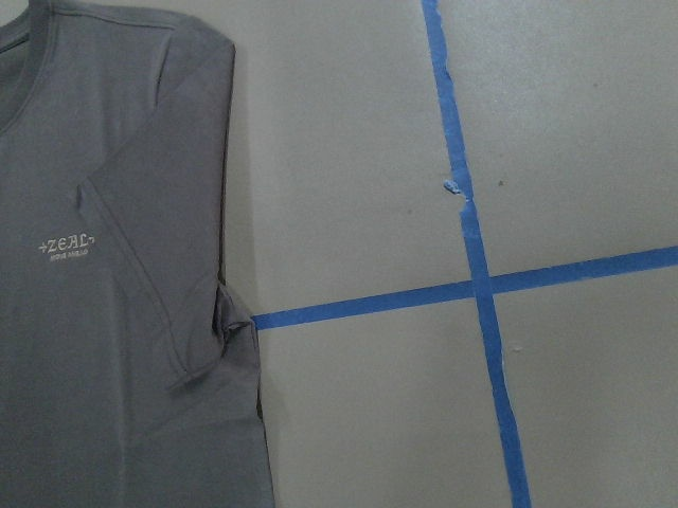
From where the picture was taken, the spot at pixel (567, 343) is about 27 centimetres away.
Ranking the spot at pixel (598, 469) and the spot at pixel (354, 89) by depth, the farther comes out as the spot at pixel (354, 89).
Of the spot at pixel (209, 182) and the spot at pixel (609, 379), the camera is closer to the spot at pixel (609, 379).
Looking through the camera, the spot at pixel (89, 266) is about 36 centimetres away.
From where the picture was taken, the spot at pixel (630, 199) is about 26 centimetres away.
